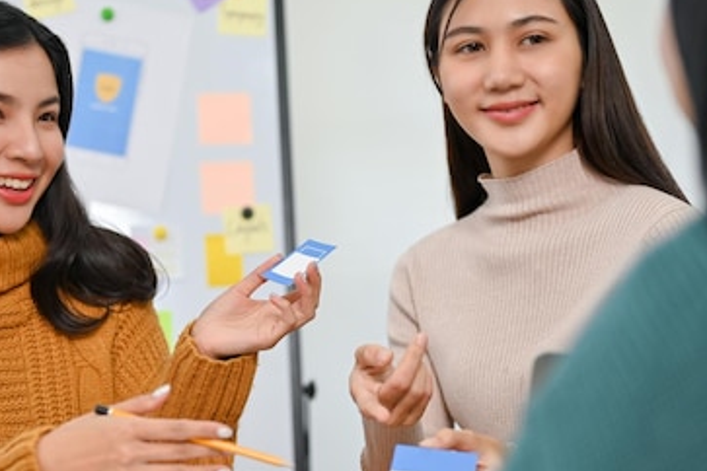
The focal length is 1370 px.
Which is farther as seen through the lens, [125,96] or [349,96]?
[349,96]

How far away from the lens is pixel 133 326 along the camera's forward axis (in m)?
1.82

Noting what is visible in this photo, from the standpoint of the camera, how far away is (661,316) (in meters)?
0.54

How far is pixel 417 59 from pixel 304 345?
0.71 meters

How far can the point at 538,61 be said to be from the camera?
181 centimetres

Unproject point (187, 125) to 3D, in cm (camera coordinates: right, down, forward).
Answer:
(-32, -21, 261)

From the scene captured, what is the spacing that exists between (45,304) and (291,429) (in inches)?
35.6

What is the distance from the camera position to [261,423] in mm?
2535

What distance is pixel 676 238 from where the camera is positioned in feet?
1.86

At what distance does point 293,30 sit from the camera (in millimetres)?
3257

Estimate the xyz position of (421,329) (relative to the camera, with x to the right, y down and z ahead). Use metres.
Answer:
(0.09, 0.13, 1.91)

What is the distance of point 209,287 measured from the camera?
8.42 ft

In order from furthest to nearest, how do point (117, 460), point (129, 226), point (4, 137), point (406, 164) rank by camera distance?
point (406, 164)
point (129, 226)
point (4, 137)
point (117, 460)

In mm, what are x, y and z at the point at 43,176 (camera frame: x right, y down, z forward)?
(-398, -77, 1755)

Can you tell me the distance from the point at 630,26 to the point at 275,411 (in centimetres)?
119

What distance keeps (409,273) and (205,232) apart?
2.36 feet

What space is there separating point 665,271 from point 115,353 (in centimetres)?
131

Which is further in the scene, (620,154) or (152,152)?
(152,152)

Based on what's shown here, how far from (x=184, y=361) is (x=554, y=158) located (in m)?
0.59

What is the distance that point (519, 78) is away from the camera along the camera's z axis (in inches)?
70.8

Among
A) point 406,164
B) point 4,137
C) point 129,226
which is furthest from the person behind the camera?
point 406,164

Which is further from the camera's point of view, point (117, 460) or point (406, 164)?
point (406, 164)

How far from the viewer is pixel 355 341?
3176mm
